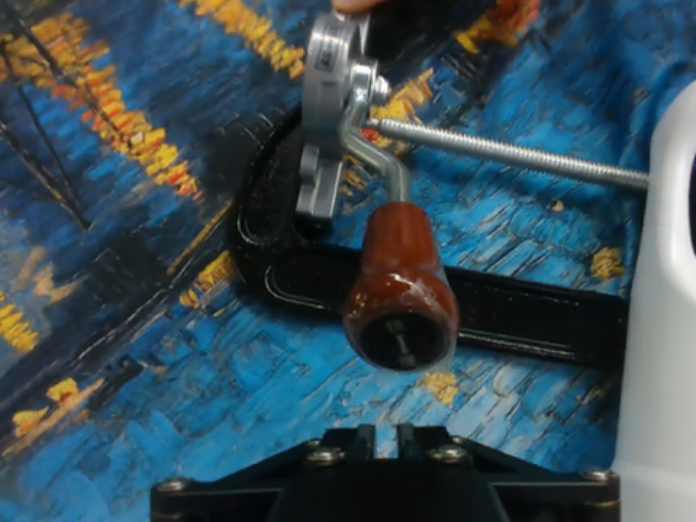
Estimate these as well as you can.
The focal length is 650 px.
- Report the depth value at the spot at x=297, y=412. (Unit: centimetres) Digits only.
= 38.3
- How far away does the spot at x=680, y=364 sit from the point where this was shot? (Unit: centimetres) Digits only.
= 30.9
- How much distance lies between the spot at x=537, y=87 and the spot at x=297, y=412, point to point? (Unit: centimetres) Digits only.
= 27.0
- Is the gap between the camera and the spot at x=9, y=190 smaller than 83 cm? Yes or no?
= yes
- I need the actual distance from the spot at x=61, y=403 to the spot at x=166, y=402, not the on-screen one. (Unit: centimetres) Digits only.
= 5.7
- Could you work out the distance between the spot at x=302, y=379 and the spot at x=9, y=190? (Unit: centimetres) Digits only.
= 21.7
